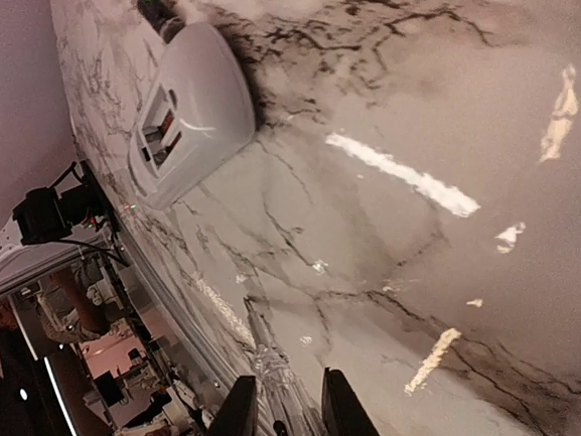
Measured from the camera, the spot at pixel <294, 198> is 0.111 m away.
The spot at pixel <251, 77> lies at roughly 0.102 m from the camera.
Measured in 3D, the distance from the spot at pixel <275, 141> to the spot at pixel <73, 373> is 4.645 m.
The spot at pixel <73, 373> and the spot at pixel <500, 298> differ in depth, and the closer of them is the spot at pixel <500, 298>.
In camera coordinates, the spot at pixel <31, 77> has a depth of 0.509 m.
